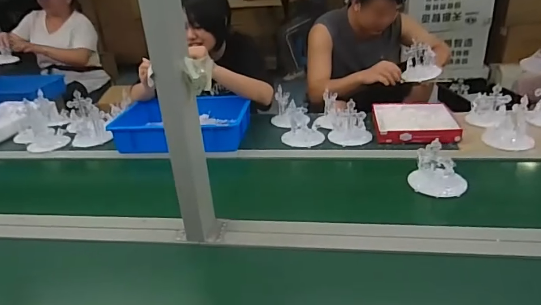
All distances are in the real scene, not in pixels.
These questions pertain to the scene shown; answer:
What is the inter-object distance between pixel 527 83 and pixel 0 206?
2412 millimetres

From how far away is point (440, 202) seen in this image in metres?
0.980

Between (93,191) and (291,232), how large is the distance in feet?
2.919

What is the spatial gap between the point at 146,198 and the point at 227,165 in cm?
40.6

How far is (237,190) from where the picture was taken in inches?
50.01

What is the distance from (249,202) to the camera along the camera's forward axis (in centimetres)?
128.6

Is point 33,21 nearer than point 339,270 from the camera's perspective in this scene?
No

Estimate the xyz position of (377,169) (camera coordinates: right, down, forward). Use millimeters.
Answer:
(330, 51, 1229)

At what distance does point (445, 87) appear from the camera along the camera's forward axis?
213.5 cm

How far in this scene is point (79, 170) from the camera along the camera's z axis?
140.6 cm

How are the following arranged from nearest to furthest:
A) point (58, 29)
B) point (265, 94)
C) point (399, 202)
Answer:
point (399, 202)
point (265, 94)
point (58, 29)

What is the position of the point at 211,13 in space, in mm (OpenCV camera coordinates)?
(-202, -472, 1364)

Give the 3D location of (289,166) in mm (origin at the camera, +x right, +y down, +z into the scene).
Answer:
(60, 44, 1269)

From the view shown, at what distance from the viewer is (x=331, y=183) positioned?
1282 mm

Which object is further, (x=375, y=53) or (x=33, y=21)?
(x=33, y=21)

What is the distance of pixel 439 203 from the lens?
980mm

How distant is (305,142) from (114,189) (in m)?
0.726

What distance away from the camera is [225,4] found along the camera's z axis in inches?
54.47

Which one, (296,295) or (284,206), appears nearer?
(296,295)

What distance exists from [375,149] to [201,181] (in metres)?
0.583

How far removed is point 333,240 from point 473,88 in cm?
156.6

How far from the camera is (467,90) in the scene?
2075 millimetres

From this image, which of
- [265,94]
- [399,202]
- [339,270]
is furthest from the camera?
[265,94]
